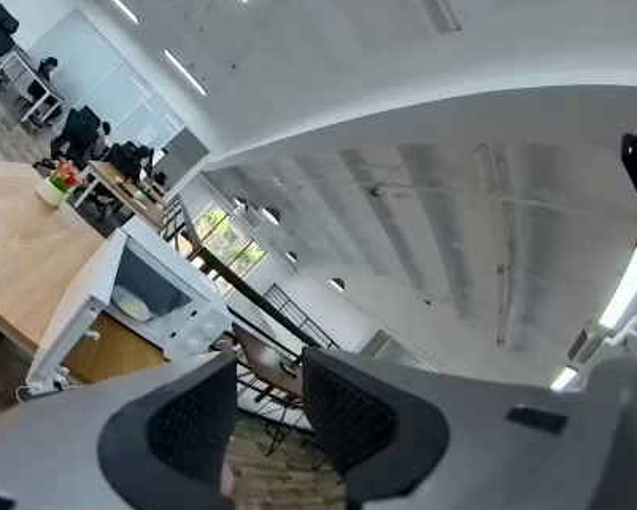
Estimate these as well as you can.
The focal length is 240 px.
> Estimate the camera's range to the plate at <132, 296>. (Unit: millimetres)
684 mm.
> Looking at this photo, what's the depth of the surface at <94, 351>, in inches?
17.3 in.
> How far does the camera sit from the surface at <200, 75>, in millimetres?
4492 mm.
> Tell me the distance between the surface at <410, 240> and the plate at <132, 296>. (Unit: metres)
5.167 m.
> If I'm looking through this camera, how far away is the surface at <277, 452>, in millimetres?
2151 mm.
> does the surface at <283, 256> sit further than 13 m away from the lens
No.
